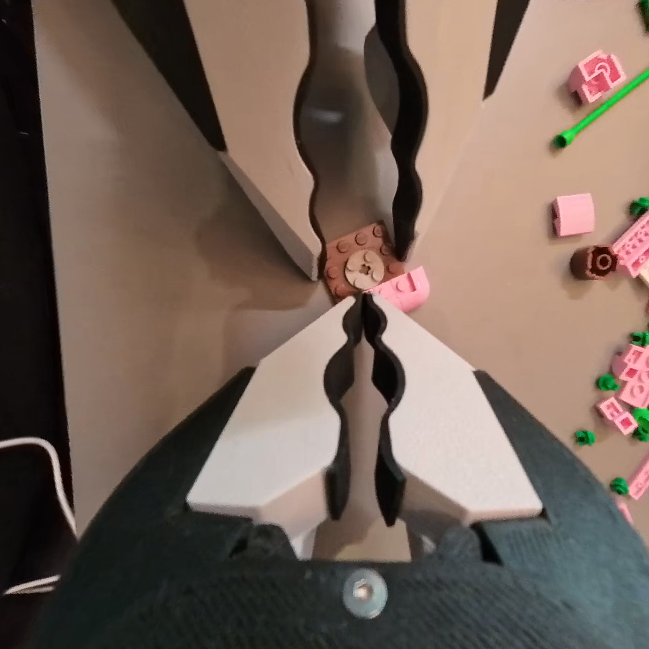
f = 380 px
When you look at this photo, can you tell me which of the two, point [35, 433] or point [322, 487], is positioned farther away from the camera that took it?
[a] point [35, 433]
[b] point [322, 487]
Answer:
a
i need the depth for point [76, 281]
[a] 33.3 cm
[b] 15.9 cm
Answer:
b
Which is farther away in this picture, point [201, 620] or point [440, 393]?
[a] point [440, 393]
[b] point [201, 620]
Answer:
a
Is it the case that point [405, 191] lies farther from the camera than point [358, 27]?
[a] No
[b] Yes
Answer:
a
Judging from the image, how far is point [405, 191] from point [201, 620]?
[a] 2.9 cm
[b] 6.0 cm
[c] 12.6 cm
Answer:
c
